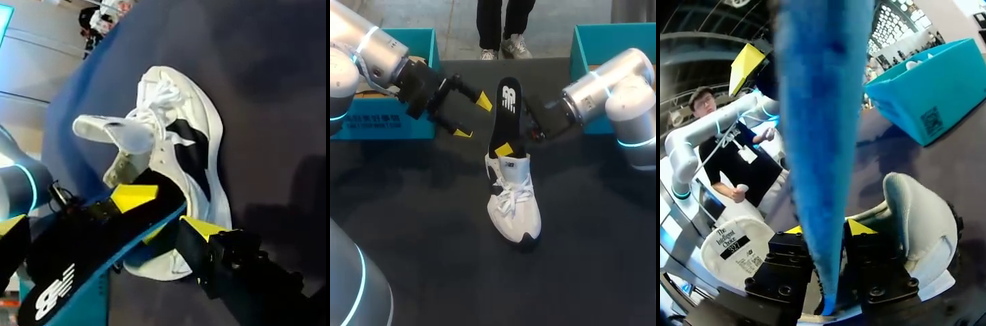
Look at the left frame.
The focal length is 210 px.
Check whether the spot at (88, 27) lies at a greater depth than the spot at (72, 176). Reply YES or NO. YES
Camera-to-spot at (131, 267) range? Answer in mm. 182 mm
Tell me the distance between the camera and the spot at (159, 100). Answer in mm. 236 mm
How far is the spot at (31, 13) from where the picture was taken? Answer in mm. 1794 mm
